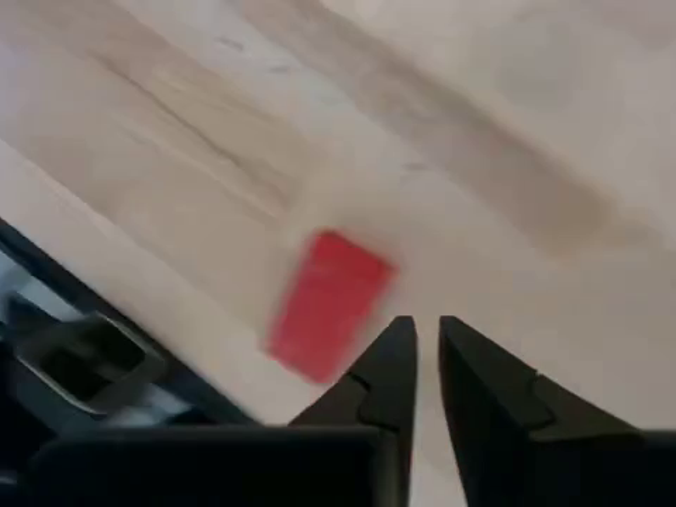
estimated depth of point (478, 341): 8.7 cm
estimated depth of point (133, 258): 23.6 cm
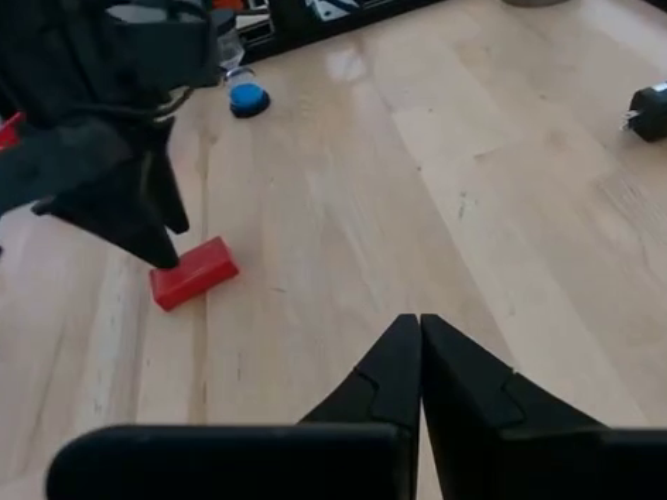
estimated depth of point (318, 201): 39.1 cm
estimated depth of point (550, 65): 43.1 cm
